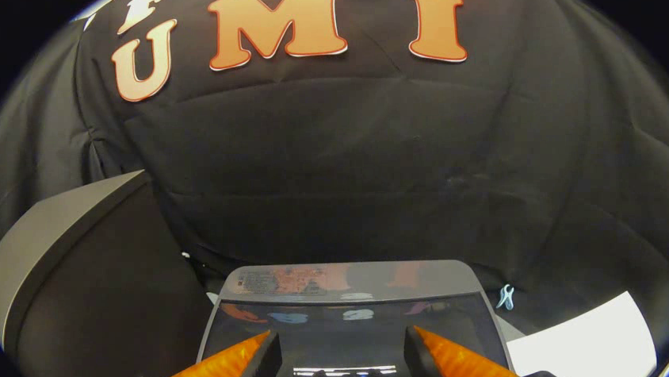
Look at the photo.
Query: Which one is more distant from the lens: the surface at (178, 71) or the surface at (279, 301)? Reply in plain English.
Result: From the camera's viewpoint, the farther of the surface at (178, 71) and the surface at (279, 301) is the surface at (178, 71).
Query: From where this photo was taken, how far away is the surface at (514, 291)? No need to be exact. Reply in plain English.
Result: Judging by eye, the surface at (514, 291) is 917 mm from the camera.
Query: how far is it the surface at (368, 155) to the surface at (514, 291)
No need to be exact. Reply in plain English.
Result: Measured point to point, the surface at (368, 155) and the surface at (514, 291) are 1004 mm apart.
Query: how far is the surface at (225, 325) from the surface at (560, 171) in real life
No need to be exact. Reply in plain English.
Result: The surface at (225, 325) lies at a distance from the surface at (560, 171) of about 1029 mm.
